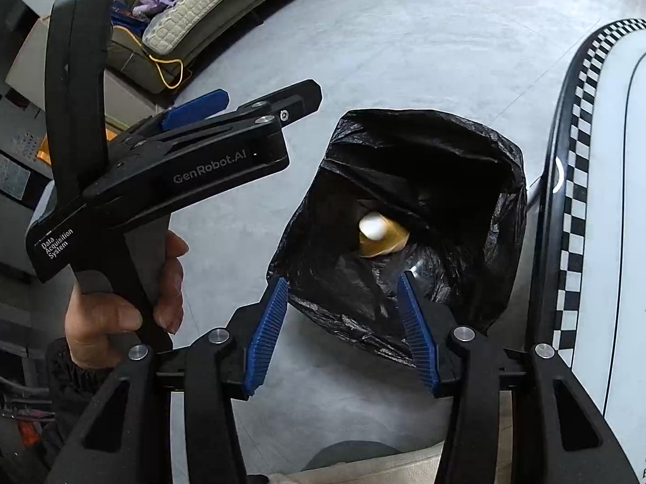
How far off is the bag from whoever took this picture? Reply in plain English. The distance between the lens and the bag is 44.8 centimetres.
Please work out how wide the cup is. Reply in plain English. The cup is roughly 9.5 centimetres across.
Say the depth of the cup. Reply in plain English. The cup is at a depth of 52.1 centimetres.
